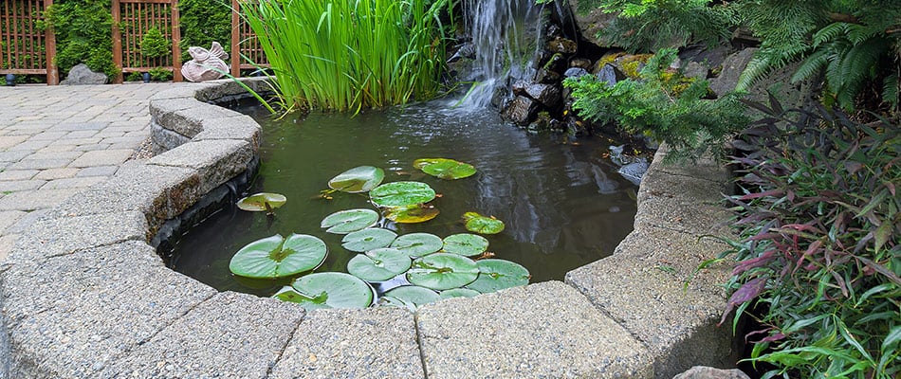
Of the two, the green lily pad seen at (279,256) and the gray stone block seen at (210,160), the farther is the gray stone block.
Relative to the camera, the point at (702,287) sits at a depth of 122 cm.
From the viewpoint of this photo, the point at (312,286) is 149 cm away.
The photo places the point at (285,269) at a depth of 155 cm.
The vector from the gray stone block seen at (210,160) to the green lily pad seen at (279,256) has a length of 45 cm.
